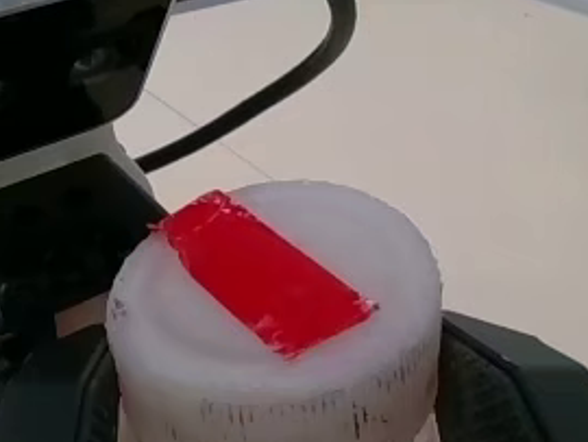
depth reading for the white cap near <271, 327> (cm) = 9
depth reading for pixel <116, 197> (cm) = 16
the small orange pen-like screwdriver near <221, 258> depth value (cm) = Can't see any small orange pen-like screwdriver.
